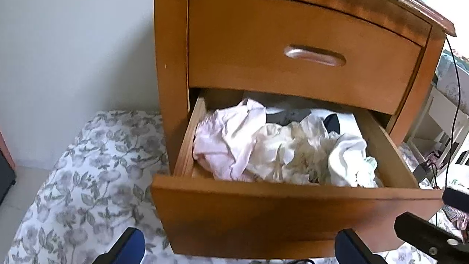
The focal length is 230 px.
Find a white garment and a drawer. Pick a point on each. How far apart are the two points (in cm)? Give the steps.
White garment: at (224, 137), depth ≈ 29.6 cm
Drawer: at (246, 40), depth ≈ 28.2 cm
Gap in the image plane ≈ 14.0 cm
Depth gap = 29.6 − 28.2 = 1.4 cm
Distance = √(gap in the image plane² + depth gap²) = √(14.0² + 1.4²) = 14.1 cm
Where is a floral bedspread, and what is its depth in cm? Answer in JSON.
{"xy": [95, 193], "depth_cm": 50.3}
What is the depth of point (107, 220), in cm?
46.1
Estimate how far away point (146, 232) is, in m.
0.457
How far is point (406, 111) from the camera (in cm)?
34.2
